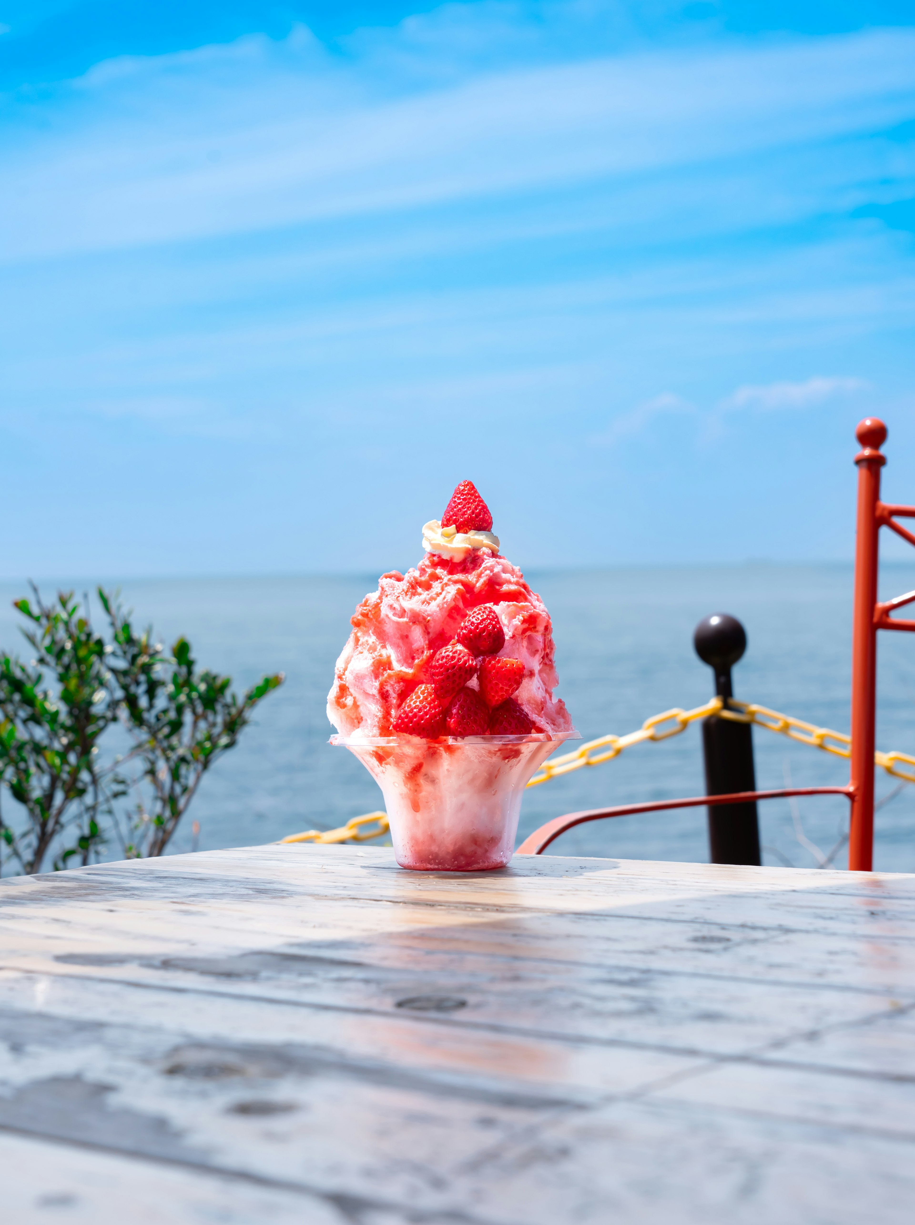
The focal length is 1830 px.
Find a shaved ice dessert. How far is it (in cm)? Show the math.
Position in the image: (452, 693)
Edge pixels: (449, 870), (460, 484)
Size in the image = √((460 − 449)² + (870 − 484)²) = 386 px
Actual size ≈ 21.9 cm
Depth = focal length × actual size ÷ size in the image = 1830 × 21.9 ÷ 386 = 103.8 cm
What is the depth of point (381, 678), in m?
1.044
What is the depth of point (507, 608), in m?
1.050
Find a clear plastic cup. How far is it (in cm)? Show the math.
Position in the image: (453, 795)
Edge pixels: (385, 800), (576, 736)
Size in the image = √((576 − 385)² + (800 − 736)²) = 201 px
Actual size ≈ 11.4 cm
Depth = focal length × actual size ÷ size in the image = 1830 × 11.4 ÷ 201 = 103.8 cm
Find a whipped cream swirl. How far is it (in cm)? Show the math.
Position in the image: (456, 540)
Edge pixels: (423, 538), (497, 545)
Size in the image = √((497 − 423)² + (545 − 538)²) = 74 px
Actual size ≈ 4.4 cm
Depth = focal length × actual size ÷ size in the image = 1830 × 4.4 ÷ 74 = 108.8 cm
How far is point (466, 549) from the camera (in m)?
1.073
